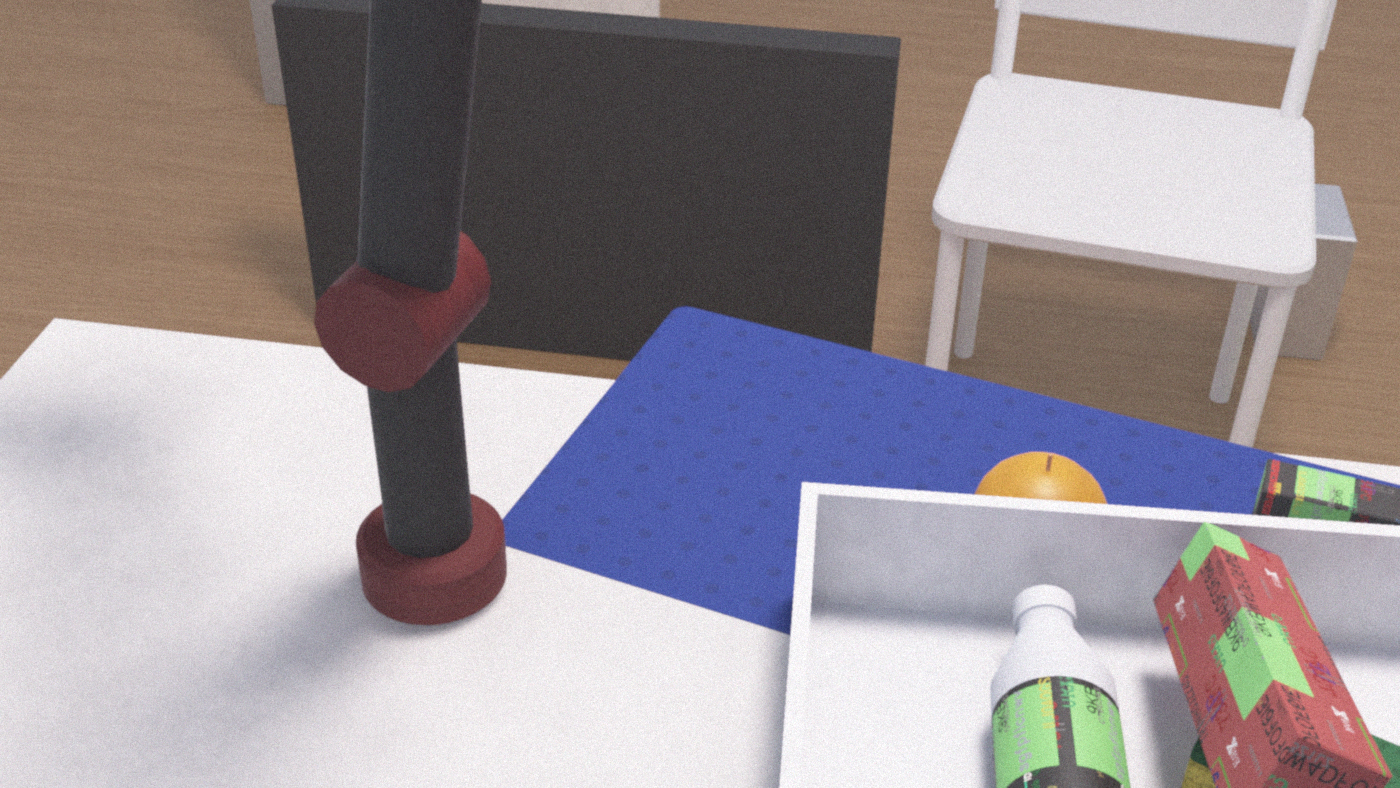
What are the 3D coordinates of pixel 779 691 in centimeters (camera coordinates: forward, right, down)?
(78.8, 3.9, 14.4)

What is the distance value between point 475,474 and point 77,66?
2.681 meters

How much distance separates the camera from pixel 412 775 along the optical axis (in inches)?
29.26

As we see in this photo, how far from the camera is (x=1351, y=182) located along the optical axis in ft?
9.655

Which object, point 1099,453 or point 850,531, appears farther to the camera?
point 1099,453

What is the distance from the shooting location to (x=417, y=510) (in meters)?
0.792

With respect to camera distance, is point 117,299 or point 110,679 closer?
point 110,679

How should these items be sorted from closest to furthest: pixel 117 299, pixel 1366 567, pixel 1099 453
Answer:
1. pixel 1366 567
2. pixel 1099 453
3. pixel 117 299

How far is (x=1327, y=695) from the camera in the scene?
64.3 cm

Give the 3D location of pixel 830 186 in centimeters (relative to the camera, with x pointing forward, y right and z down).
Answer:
(222.3, 17.8, -28.4)

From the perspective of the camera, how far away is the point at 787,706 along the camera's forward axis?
67.9 cm

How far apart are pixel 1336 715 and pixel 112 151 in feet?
9.000

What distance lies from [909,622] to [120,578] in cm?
40.8

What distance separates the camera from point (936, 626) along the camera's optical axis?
821 millimetres

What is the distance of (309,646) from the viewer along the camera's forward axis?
80.8cm

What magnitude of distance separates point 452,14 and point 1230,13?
1.673 meters

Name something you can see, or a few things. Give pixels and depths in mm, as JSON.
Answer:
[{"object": "bottle", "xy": [1054, 703], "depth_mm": 704}]

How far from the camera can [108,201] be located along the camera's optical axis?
2.821m
